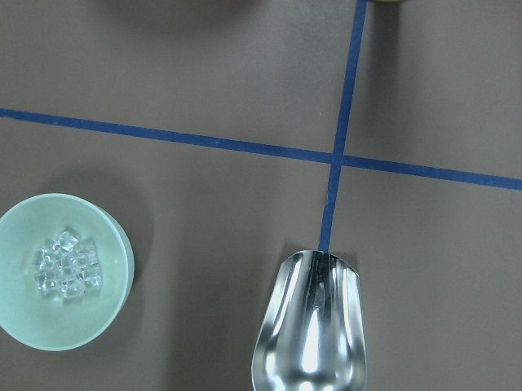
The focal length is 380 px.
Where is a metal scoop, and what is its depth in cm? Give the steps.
Location: (311, 349)
Edge pixels: (263, 320), (361, 320)
Size in the image = 361 − 263 = 98 px
Actual size ≈ 8.9 cm
Depth = focal length × actual size / size in the image = 380 × 8.9 / 98 = 34.5 cm
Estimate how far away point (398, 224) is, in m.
0.358
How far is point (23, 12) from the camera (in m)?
0.396
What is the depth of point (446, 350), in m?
0.351
